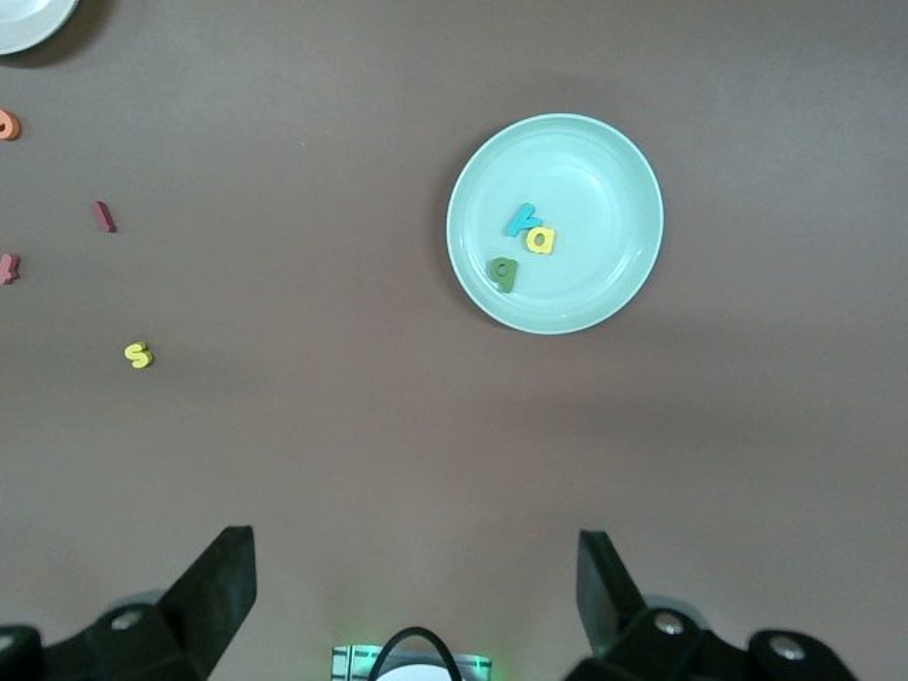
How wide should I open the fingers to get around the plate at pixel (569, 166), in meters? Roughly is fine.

0.20 meters, roughly.

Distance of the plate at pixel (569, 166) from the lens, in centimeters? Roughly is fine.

Somewhere near 50 centimeters.

